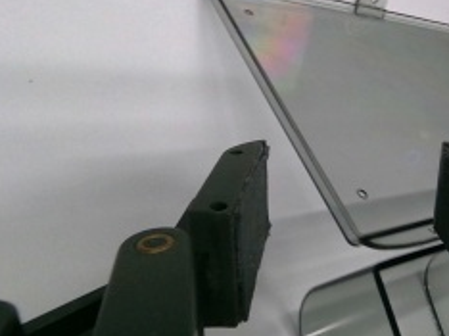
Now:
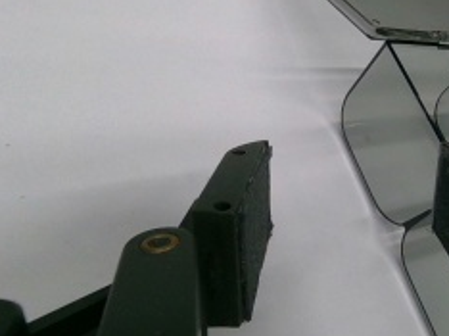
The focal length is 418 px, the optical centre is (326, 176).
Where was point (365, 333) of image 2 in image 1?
out of view
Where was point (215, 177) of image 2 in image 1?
on the gripper
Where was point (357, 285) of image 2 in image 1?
out of view
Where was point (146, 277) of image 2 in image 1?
on the gripper
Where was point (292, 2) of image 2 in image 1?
[251, 108]
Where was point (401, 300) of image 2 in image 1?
out of view
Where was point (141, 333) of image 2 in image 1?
on the gripper
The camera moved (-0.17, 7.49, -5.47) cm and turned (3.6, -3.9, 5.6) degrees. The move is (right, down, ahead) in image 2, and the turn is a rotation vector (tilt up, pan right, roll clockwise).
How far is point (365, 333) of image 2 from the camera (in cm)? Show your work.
In image 1: out of view, so can't triangulate
Depth by eye ≈ 14.3 cm
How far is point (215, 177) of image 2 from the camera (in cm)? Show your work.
In image 1: it moves with the camera, so can't triangulate
Depth by eye ≈ 8.8 cm
